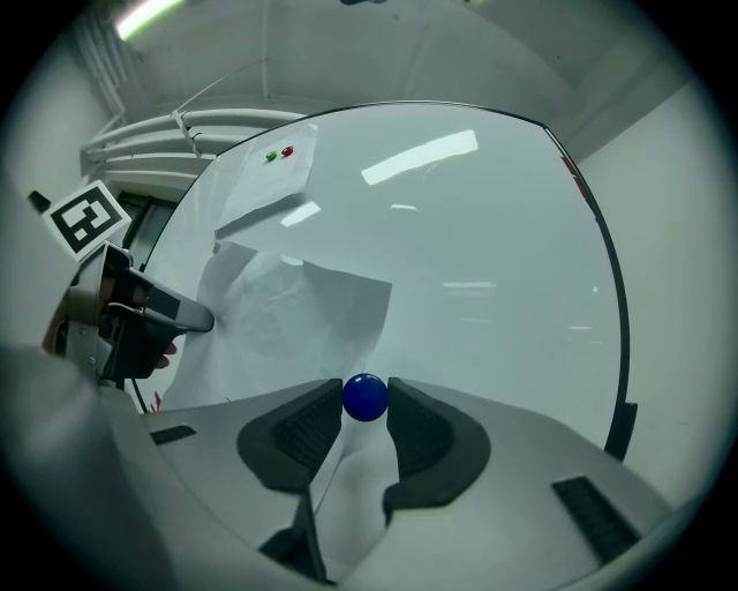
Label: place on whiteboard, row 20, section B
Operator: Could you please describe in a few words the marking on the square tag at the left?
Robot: A black-and-white blocky marker pattern
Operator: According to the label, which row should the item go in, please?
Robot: Row 20
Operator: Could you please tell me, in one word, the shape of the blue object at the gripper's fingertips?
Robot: Round
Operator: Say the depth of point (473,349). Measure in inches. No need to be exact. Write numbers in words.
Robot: five inches
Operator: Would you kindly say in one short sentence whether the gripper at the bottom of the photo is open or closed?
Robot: The gripper is mostly closed, with its fingertips around a blue object.
